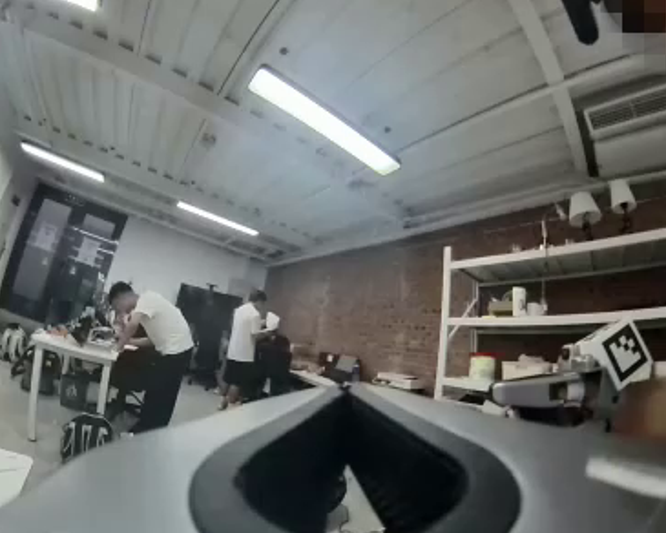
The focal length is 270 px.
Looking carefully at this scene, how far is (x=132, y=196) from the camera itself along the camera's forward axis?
12.370 ft

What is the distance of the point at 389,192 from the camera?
3.134 meters

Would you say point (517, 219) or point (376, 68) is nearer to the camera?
point (376, 68)

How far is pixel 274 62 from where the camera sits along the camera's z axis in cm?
164.9

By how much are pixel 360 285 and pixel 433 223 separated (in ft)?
4.326

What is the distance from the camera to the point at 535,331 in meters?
1.899

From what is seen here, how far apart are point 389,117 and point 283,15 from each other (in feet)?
3.612

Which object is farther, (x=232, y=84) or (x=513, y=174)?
(x=513, y=174)

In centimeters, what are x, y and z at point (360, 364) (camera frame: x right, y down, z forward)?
(34.0, 122.8, 335.0)

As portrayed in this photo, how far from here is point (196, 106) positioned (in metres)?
1.853

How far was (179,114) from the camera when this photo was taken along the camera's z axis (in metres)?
2.229

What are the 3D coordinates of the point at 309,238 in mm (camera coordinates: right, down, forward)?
(-435, -519, 4998)

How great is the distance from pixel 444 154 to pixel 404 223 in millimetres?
1174

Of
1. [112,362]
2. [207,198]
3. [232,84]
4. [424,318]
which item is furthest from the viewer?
[207,198]

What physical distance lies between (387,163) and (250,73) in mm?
1254

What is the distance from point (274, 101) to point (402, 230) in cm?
229.4

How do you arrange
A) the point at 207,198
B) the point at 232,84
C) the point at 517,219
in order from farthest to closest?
the point at 207,198
the point at 517,219
the point at 232,84

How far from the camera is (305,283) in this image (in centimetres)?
483.2

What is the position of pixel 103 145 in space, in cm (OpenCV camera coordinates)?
(-300.1, -154.8, 278.2)

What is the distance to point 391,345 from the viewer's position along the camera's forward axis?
3.080 metres

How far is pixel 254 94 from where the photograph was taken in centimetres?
195.3

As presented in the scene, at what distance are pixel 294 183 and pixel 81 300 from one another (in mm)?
2669
